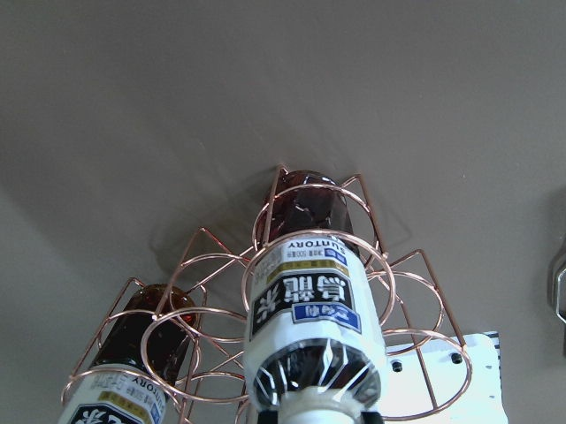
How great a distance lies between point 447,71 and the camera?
26.4 cm

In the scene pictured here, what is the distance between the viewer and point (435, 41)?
9.99 inches

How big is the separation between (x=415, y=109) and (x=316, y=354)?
194mm

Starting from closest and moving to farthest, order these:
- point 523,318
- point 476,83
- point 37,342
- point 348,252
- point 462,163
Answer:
point 348,252 < point 476,83 < point 462,163 < point 523,318 < point 37,342

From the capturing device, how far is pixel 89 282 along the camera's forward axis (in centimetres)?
40.2

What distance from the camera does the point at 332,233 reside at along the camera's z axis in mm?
209

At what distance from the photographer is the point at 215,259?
373mm

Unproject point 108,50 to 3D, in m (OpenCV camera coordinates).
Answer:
(-0.116, -0.106, 0.269)

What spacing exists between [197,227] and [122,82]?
0.131 meters

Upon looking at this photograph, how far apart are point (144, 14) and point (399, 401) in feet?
1.434

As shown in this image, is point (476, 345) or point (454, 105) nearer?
point (454, 105)

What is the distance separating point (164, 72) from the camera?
27.6 cm

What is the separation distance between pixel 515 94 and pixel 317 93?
0.426ft

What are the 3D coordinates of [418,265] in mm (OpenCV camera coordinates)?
(119, 49, 363)

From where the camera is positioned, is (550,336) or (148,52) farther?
(550,336)

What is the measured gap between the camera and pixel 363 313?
0.574 feet

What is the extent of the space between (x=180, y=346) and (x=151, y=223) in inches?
4.21

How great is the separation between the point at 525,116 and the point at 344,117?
12.3 centimetres

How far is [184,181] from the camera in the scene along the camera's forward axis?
0.326 m

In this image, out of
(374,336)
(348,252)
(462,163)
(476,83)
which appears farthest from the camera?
(462,163)

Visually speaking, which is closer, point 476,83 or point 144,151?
point 476,83

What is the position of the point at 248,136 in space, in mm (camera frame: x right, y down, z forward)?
(-26, -54, 299)

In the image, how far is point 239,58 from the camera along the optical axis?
26.7 centimetres
